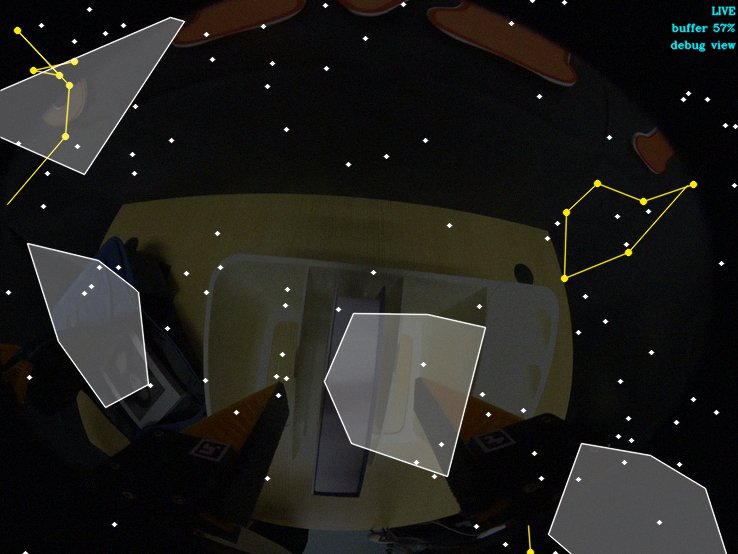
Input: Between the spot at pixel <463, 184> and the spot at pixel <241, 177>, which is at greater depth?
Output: the spot at pixel <463, 184>
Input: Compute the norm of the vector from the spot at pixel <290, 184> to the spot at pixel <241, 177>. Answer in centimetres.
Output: about 8.3 centimeters
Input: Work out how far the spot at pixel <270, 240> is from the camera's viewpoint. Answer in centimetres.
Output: about 37.3 centimeters
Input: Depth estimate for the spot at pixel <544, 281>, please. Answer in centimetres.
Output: about 42.6 centimeters
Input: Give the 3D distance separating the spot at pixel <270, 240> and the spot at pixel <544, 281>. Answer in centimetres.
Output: about 52.9 centimeters
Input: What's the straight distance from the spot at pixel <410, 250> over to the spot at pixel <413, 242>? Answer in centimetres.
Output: about 1.8 centimeters
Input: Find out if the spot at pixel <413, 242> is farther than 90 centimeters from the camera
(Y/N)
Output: N
